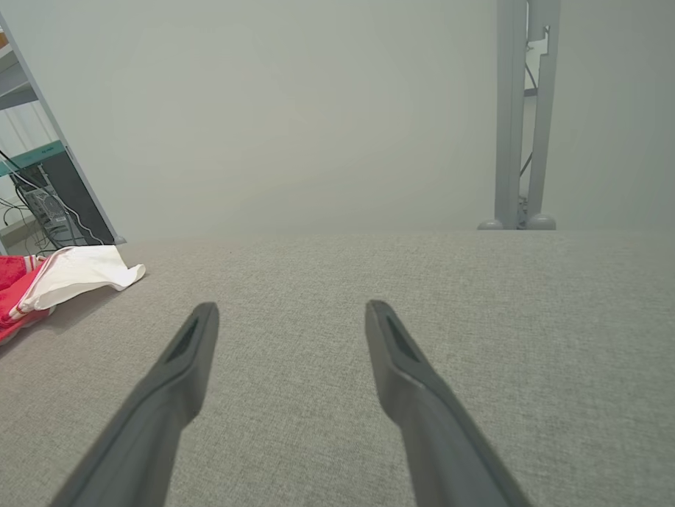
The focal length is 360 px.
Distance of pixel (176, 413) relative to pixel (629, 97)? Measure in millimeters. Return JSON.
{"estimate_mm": 630}

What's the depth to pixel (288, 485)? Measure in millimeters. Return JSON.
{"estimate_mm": 153}

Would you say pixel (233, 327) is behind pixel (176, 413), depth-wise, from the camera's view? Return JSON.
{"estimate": true}

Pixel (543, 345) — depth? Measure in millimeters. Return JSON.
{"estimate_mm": 206}

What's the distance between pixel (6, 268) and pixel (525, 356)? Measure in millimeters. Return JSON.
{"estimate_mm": 518}

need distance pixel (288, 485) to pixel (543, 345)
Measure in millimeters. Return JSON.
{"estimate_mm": 151}

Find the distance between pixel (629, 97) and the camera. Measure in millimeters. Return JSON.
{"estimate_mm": 504}

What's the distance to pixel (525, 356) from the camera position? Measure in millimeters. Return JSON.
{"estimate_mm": 199}

